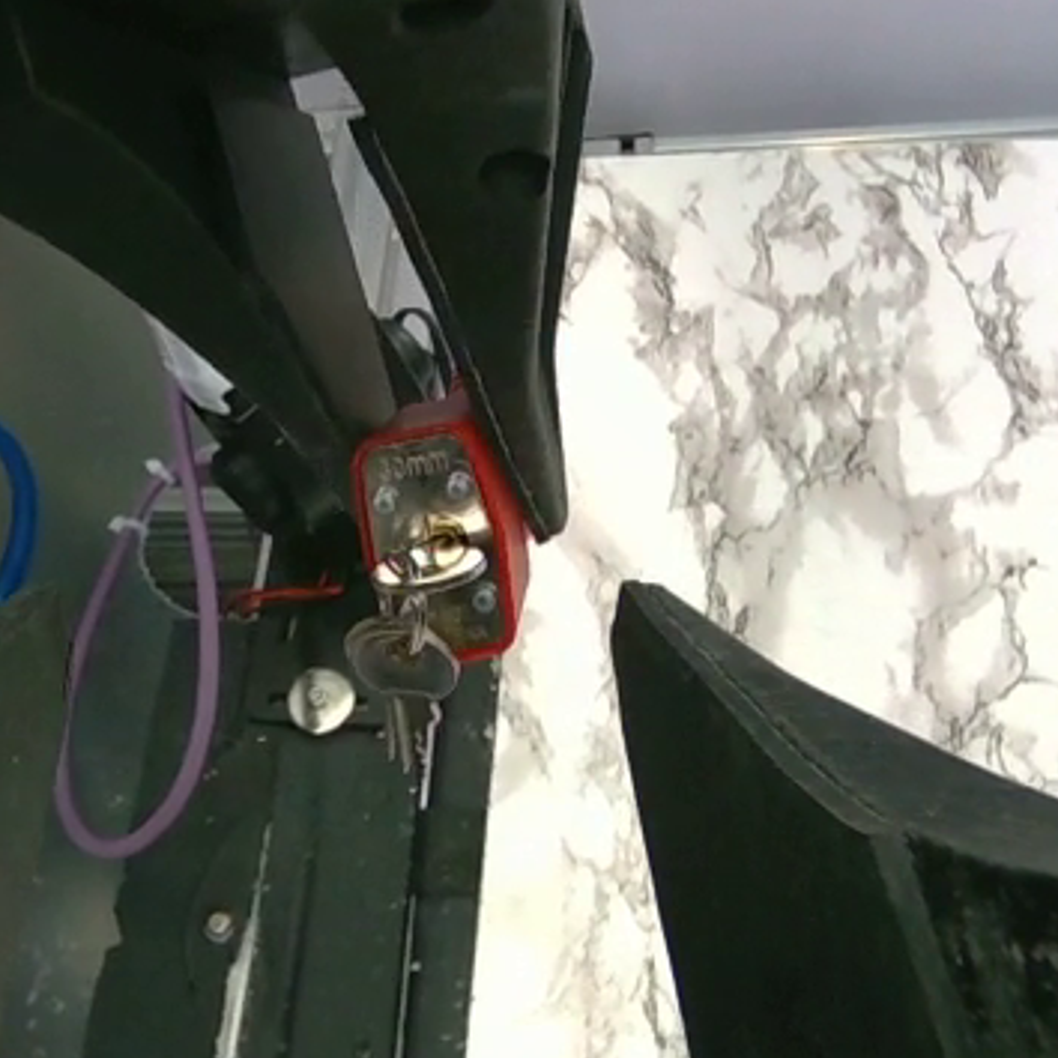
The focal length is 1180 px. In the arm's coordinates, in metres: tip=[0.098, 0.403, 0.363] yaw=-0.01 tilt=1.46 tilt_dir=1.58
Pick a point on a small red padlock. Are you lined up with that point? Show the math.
Small red padlock: pixel (443, 524)
Spot straight below the gripper: (531, 1023)
Error right in the picture ≈ 0.013 m, after correcting for the viewing angle (in raw pixels, the point is left of the landing spot)
Error up in the picture ≈ 0.016 m
Picture right, in the arm's axes = (cos(yaw), sin(yaw)) = (cos(-0.01), sin(-0.01)) = (1.000, -0.010)
Picture up, in the arm's axes = (-sin(yaw), cos(yaw)) = (0.010, 1.000)
Move = error right · picture right + error up · picture up = 0.013 · (1.000, -0.010) + 0.016 · (0.010, 1.000) = (0.013, 0.016) m
Target = tip + move = (0.098, 0.403) + (0.013, 0.016) = (0.111, 0.419) m
Distance to move = √(0.013² + 0.016²) = 0.021 m
Lined up (within 0.02 m)? 0.021 ≥ 0.02, so no
